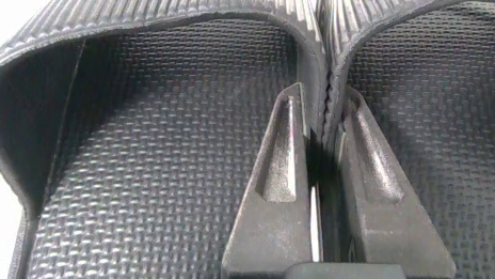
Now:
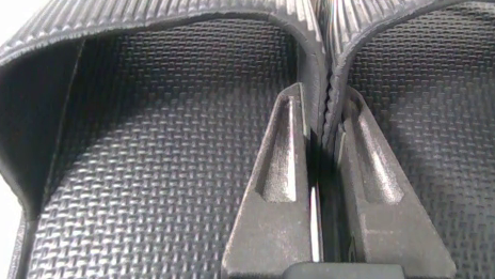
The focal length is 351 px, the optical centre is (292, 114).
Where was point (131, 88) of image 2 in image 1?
moved
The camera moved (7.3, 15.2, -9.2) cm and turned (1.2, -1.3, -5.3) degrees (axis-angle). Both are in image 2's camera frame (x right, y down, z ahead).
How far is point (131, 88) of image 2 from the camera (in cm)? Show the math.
Match in image 1: it moved, so can't triangulate
Depth by eye ≈ 17.6 cm
